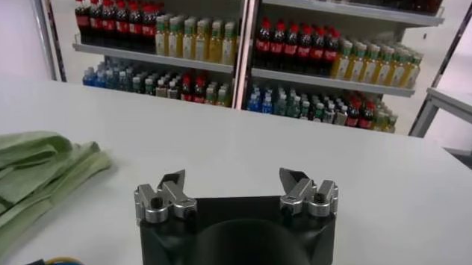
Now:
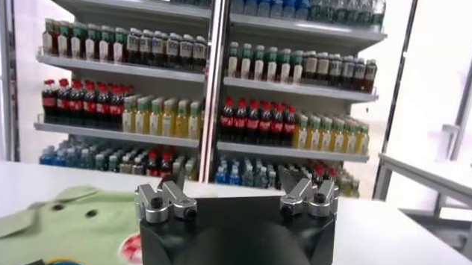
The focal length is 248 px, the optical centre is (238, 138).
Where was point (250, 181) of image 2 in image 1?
[282, 110]
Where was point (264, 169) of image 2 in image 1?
[297, 99]
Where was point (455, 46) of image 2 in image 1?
out of view
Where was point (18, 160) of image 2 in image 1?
[64, 80]
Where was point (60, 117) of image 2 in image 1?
[96, 38]
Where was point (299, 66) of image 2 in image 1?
out of view
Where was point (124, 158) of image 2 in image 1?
[159, 82]
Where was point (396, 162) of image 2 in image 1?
[446, 98]
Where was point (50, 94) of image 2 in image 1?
[82, 12]
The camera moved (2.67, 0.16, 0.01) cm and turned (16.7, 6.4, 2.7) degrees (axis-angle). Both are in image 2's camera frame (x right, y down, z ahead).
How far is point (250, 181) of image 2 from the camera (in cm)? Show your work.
Match in image 1: (282, 110)
Lens distortion: small
Without the rotation = (282, 110) rotated by (-16.7, -6.4, -2.7) degrees = (254, 181)
Parallax in x = 254 − 250 = 4 px, too small to triangulate
Estimated depth ≈ 140.6 cm
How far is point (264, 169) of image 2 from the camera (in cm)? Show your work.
Match in image 1: (297, 99)
Lens distortion: small
Without the rotation = (297, 99) rotated by (-16.7, -6.4, -2.7) degrees = (268, 170)
Parallax in x = 268 − 264 = 4 px, too small to triangulate
Estimated depth ≈ 140.8 cm
